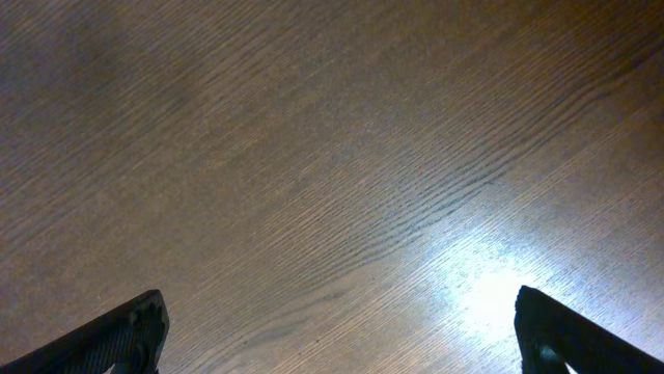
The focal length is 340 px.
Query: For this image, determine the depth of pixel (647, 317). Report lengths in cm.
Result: around 29.4 cm
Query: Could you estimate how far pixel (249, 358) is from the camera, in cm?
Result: around 26.3 cm
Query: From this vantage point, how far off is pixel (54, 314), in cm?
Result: around 24.4 cm
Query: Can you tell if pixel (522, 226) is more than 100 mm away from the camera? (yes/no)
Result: yes
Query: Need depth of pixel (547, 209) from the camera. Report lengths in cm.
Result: around 27.2 cm
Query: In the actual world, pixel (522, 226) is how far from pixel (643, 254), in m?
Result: around 0.116 m
